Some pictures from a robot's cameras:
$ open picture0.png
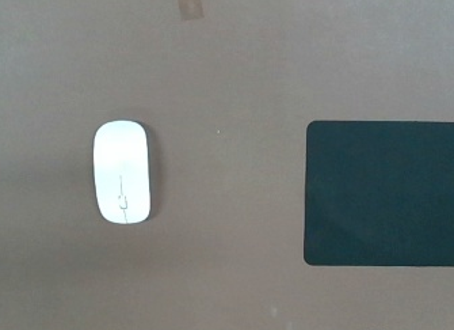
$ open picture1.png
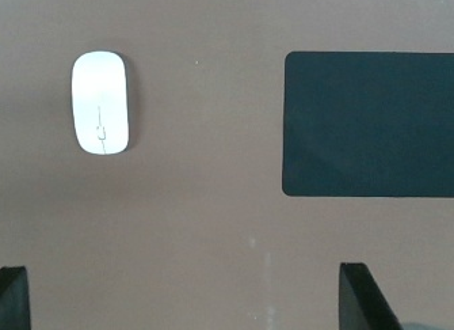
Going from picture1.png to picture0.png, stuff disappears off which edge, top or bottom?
bottom

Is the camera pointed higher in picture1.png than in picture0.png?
no

